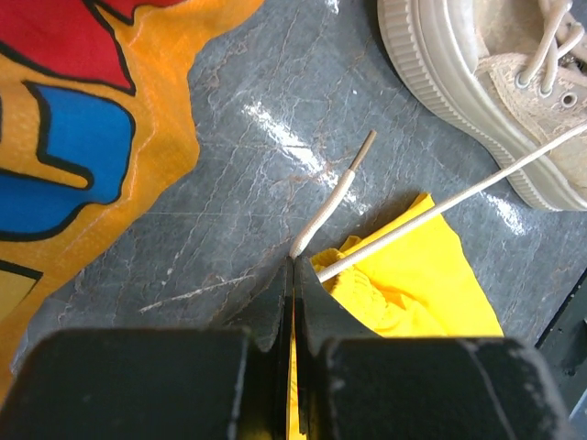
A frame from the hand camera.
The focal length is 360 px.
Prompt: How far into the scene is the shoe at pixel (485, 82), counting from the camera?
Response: 20.2 cm.

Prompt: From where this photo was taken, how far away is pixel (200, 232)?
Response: 20.1 cm.

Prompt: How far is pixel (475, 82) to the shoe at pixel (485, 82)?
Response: 0.5 cm.

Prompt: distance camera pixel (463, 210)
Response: 27.8 cm.

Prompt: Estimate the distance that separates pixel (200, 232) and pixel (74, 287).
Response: 6.8 cm.

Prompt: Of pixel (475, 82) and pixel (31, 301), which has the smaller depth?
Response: Pixel (31, 301).

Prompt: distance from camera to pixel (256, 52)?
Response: 19.4 cm.

